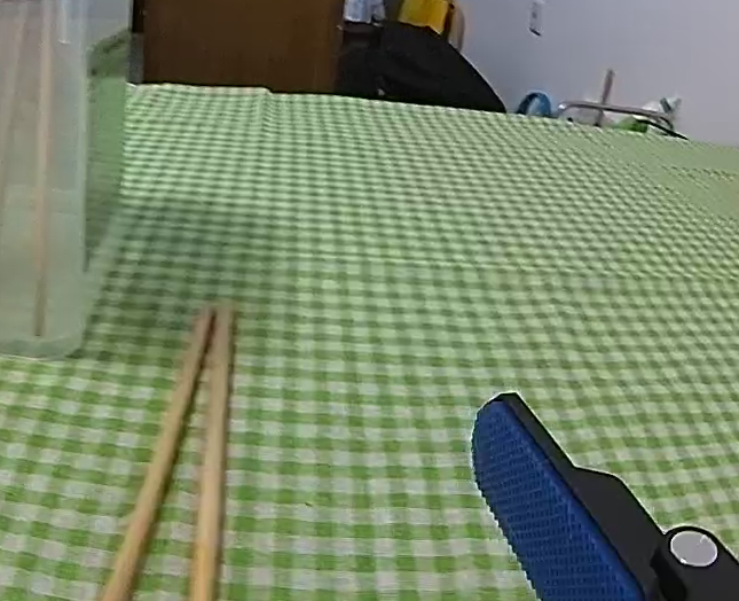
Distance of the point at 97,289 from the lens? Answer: Somewhere near 33.6 centimeters.
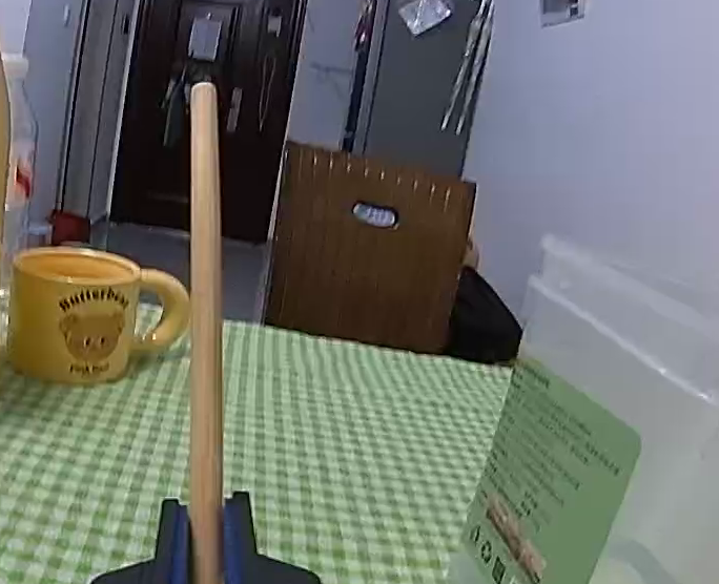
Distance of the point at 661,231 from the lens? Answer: Somewhere near 157.3 centimeters.
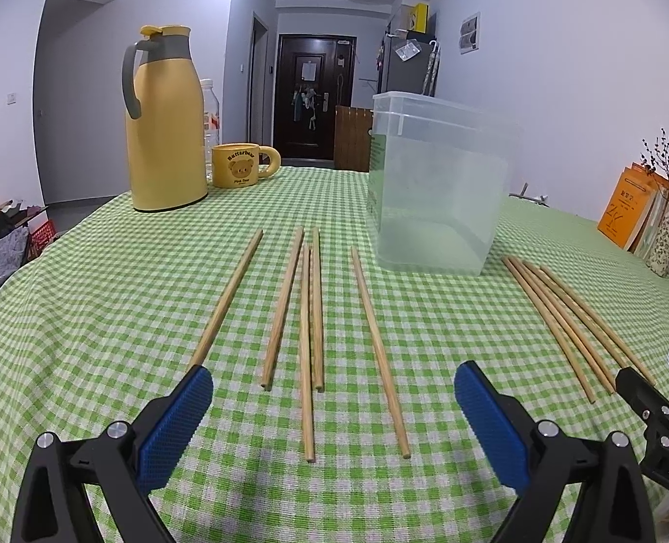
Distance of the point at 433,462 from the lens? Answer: Somewhere near 13.7 centimeters.
